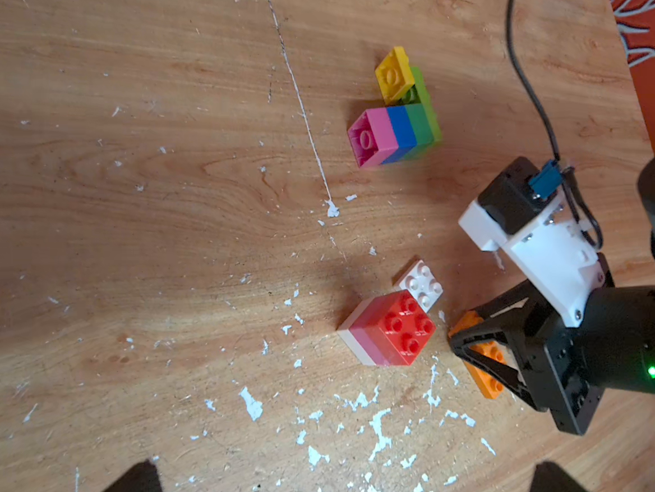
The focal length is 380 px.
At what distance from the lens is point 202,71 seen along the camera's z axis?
0.27 meters

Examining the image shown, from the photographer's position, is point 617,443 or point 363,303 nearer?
point 363,303

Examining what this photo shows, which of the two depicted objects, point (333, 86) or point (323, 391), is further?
point (333, 86)

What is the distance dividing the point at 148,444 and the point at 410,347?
0.508 feet

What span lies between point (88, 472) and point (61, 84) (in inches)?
7.98

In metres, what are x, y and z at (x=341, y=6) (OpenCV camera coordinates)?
(0.014, -0.195, 0.341)

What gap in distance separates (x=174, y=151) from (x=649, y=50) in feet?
2.47

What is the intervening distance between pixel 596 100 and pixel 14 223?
24.52 inches

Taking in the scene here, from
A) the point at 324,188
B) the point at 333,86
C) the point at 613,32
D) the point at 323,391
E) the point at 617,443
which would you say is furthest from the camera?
the point at 613,32

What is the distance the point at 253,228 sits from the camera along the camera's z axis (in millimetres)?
260

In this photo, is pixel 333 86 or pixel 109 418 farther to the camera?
pixel 333 86

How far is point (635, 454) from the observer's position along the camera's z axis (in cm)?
37.2

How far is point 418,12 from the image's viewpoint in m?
0.38

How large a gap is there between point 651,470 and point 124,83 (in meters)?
0.59

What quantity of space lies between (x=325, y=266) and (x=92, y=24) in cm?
20.5

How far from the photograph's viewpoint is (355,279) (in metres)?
0.28

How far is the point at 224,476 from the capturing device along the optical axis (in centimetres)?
21.6

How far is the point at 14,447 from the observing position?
183mm

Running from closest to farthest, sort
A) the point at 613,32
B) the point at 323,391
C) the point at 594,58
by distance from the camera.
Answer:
the point at 323,391 → the point at 594,58 → the point at 613,32

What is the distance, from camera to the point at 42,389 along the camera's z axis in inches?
7.60

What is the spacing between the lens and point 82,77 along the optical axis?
238mm

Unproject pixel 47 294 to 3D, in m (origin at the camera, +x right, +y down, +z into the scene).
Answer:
(-0.147, 0.024, 0.204)

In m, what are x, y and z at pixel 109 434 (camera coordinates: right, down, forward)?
(-0.115, 0.094, 0.199)
